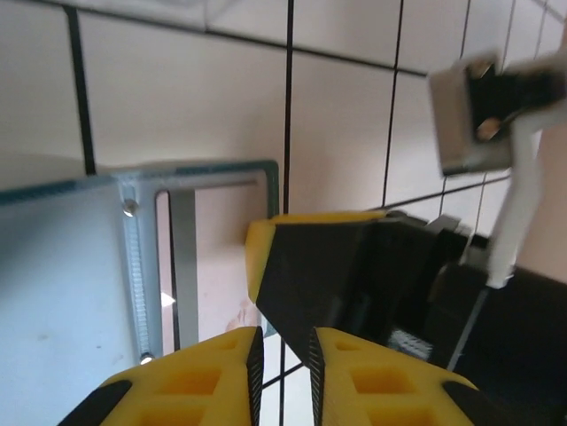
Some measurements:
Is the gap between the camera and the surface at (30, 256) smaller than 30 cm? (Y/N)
Y

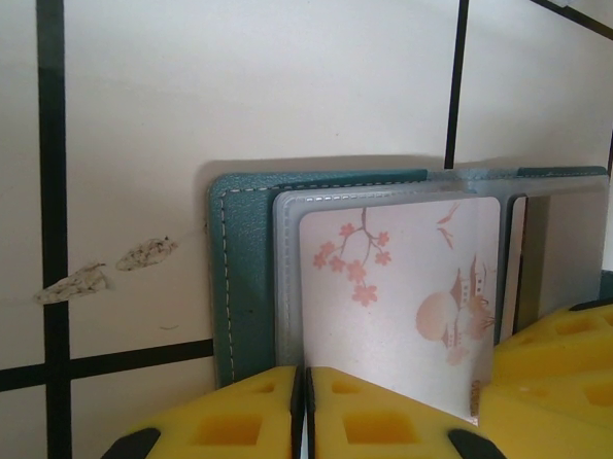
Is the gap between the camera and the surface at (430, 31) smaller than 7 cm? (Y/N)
N

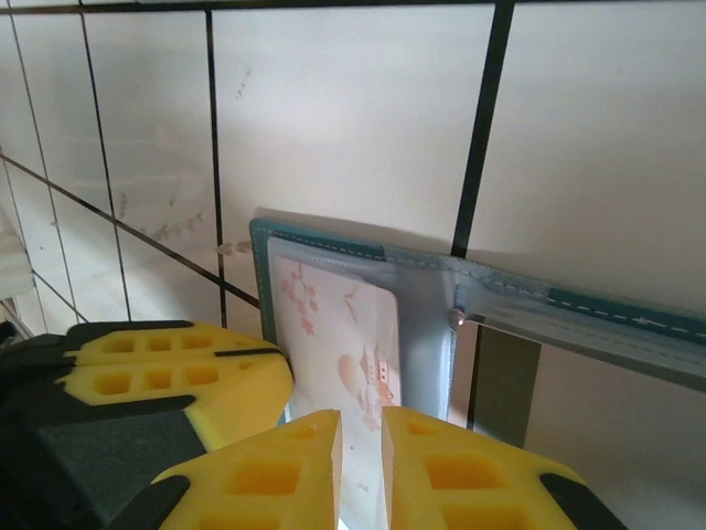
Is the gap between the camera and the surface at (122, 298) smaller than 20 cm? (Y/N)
N

